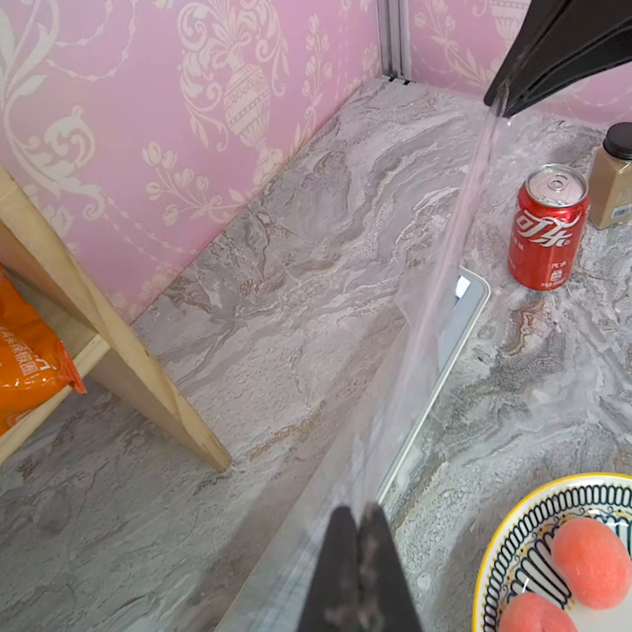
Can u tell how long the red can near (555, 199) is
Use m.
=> 0.120
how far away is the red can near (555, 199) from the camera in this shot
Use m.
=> 0.439
